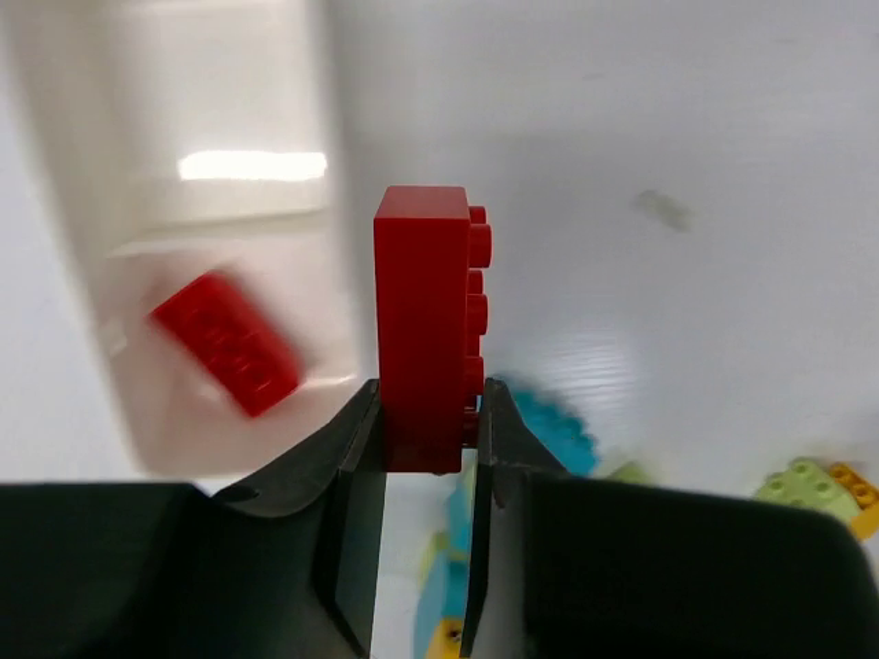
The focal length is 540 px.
Estimate the red lego at (209,315)'s real width, not how big it looks in the image. (in centimeters)
3.3 centimeters.
I'm curious how long the red lego at (209,315) is.
Options: 3.2 centimeters | 1.6 centimeters | 0.8 centimeters | 6.2 centimeters
6.2 centimeters
What is the distance between the red lego at (209,315) and the lime green brick at (804,486), measured point to point?
Options: 32.1 centimeters | 56.4 centimeters
32.1 centimeters
camera to the lime green brick at (804,486) distance pls
Options: 29.6 centimeters | 61.5 centimeters
29.6 centimeters
